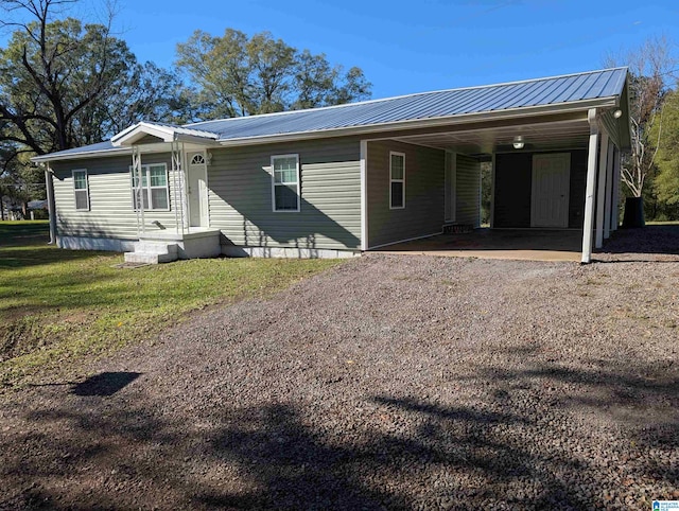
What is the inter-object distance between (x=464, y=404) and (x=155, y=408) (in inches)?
87.9

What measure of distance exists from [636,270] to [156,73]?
30248 millimetres

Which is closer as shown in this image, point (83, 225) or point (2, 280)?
point (2, 280)

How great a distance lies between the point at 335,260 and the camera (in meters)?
9.50

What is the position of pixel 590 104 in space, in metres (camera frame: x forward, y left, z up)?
(6.84, -3.54, 2.13)

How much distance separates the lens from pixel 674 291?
5574mm

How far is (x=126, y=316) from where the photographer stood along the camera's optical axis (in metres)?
6.18

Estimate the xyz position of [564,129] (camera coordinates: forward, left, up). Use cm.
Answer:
(936, -436, 243)

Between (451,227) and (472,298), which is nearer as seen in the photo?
(472,298)

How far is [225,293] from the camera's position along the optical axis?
718cm

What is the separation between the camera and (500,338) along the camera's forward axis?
4480 mm

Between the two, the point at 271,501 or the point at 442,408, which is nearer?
the point at 271,501

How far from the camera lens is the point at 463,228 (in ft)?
44.3

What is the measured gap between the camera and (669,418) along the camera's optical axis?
288 centimetres

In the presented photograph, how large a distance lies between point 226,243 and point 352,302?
5.94 metres

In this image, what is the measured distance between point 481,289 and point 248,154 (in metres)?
6.44

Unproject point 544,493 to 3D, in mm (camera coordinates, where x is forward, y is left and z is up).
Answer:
(2328, -987, -1145)

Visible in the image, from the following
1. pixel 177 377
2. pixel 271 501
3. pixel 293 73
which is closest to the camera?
pixel 271 501

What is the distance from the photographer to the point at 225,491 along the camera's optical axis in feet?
8.37

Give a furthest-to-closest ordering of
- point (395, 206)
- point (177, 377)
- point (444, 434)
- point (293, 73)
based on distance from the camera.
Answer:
1. point (293, 73)
2. point (395, 206)
3. point (177, 377)
4. point (444, 434)

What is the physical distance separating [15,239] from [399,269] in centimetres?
1628

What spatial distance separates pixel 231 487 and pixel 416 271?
544 cm

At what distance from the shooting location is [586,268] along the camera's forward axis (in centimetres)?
704
